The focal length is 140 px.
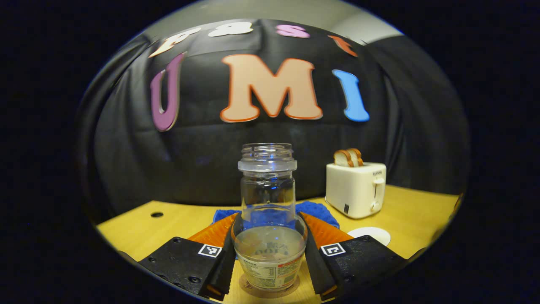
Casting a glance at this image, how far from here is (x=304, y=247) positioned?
0.081 meters

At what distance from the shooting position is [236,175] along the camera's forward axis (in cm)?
44.0

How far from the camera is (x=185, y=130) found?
15.44 inches

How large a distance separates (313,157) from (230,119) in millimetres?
321

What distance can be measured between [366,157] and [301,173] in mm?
369

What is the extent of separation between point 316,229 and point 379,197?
0.294 m

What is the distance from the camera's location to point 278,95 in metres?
0.424

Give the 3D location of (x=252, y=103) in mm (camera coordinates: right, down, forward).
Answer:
(-56, -191, 412)

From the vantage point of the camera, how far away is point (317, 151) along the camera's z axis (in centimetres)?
46.8

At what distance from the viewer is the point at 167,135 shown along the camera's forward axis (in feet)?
1.265

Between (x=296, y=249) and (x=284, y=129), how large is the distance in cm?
40.7

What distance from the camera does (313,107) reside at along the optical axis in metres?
0.453

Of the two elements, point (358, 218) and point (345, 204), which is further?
point (345, 204)

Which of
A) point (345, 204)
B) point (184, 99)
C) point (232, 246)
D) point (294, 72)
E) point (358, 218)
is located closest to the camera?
point (232, 246)

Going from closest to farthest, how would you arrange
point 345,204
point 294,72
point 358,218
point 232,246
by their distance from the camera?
point 232,246
point 358,218
point 345,204
point 294,72

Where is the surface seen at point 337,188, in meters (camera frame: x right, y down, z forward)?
(0.210, 0.120, 0.365)

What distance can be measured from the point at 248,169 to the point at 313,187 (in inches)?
17.65

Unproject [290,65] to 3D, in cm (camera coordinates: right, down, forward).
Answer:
(8.5, -40.9, 43.0)

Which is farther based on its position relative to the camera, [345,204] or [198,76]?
[198,76]

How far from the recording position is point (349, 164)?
347 mm

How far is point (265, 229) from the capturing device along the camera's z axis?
0.087 m

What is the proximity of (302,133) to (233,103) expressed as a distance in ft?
0.854

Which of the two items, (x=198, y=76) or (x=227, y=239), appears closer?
(x=227, y=239)
